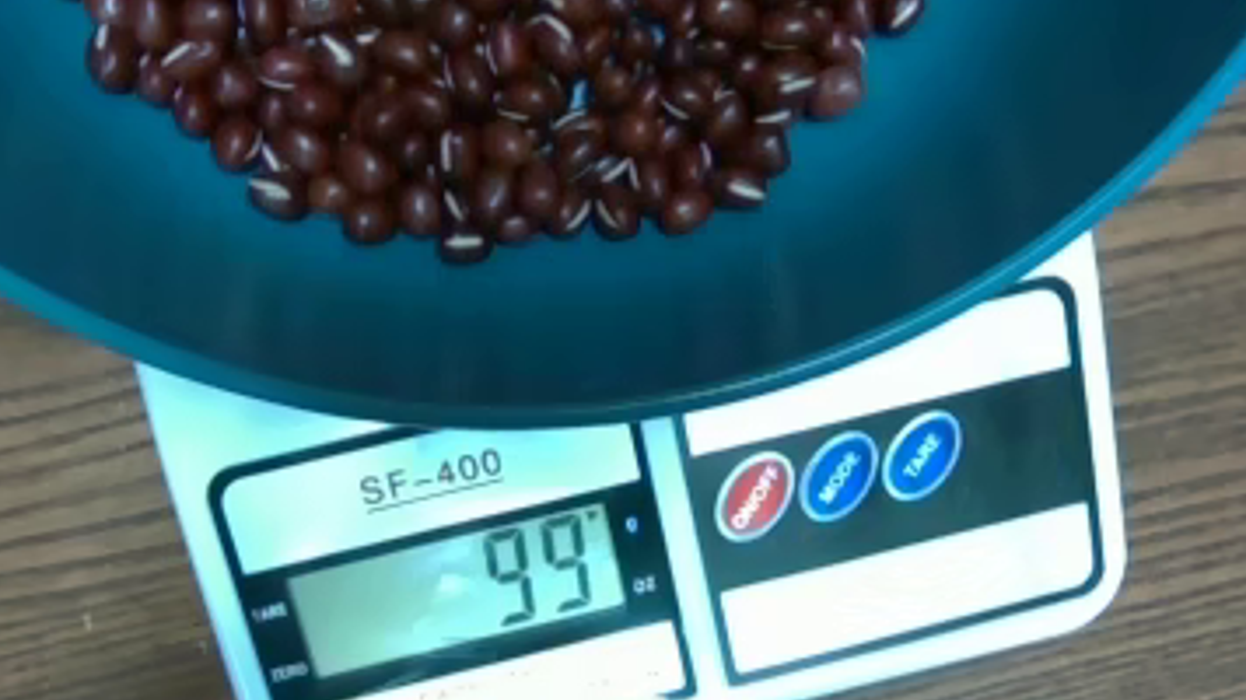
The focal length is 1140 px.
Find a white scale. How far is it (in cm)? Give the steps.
Location: (512, 600)
Edges: (203, 597), (1114, 471)
Apparent size = √((1114 − 203)² + (597 − 471)²) = 920 px
True size ≈ 15.3 cm
Distance = focal length × true size / apparent size = 1140 × 15.3 / 920 = 19.0 cm
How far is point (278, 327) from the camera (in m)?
0.114
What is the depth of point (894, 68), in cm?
15.4
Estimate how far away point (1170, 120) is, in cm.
10.3
